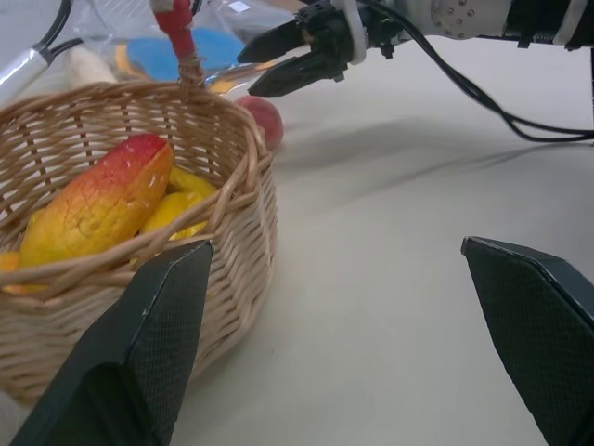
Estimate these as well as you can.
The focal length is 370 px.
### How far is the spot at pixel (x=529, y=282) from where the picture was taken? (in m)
0.073m

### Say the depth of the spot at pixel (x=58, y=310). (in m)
0.133m

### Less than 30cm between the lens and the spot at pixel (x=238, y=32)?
no

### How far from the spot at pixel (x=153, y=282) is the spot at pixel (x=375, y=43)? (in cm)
32.3cm

